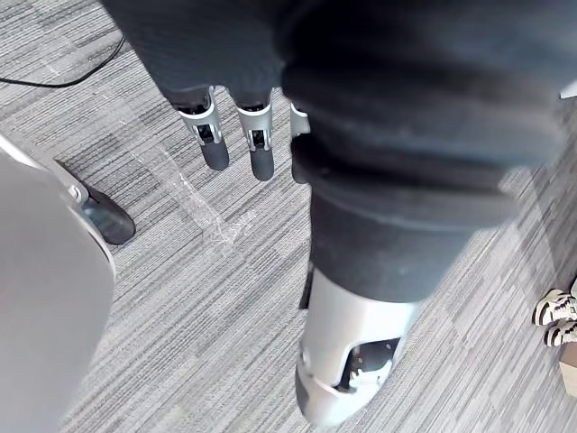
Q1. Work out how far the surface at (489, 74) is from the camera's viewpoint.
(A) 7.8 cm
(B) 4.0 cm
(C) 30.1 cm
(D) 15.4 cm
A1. B

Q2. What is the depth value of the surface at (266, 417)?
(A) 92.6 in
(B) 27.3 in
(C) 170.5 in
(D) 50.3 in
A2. B

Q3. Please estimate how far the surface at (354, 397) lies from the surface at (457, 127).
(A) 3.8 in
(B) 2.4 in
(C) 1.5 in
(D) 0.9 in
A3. B

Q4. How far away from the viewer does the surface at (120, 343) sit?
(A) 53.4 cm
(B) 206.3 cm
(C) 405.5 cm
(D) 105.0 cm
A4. A

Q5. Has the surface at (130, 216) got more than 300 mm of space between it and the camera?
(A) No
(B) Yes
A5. B

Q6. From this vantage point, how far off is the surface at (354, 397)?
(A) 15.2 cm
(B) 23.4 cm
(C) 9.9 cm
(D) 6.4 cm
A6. D

